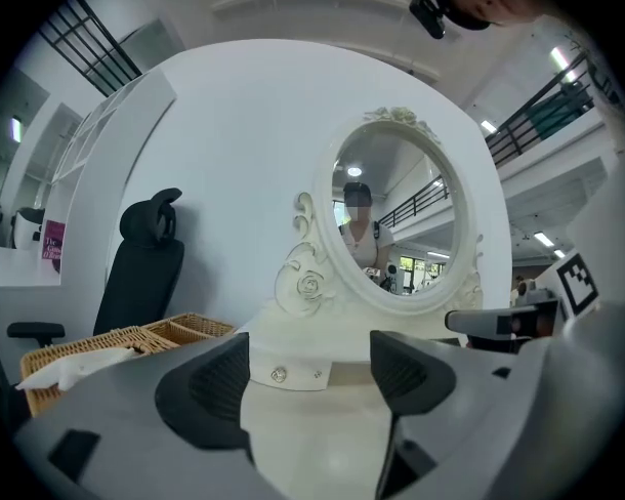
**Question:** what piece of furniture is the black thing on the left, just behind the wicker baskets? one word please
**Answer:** chair

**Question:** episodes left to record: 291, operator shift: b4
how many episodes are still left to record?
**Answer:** there are 291 episodes left to record.

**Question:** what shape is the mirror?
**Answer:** the mirror is oval.

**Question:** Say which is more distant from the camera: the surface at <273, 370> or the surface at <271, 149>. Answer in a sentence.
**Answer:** Given the surface at <273, 370> and the surface at <271, 149>, the farther one from the lens is the surface at <271, 149>.

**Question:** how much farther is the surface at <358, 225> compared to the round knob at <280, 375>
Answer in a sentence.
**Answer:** Taking the round knob at <280, 375> as the reference, the surface at <358, 225> is farther away by 18.7 centimeters.

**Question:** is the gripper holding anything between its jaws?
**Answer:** no, it's empty

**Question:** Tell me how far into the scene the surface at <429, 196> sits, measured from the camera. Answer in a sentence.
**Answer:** Relative to the camera, the surface at <429, 196> sits at a depth of 44.2 centimeters.

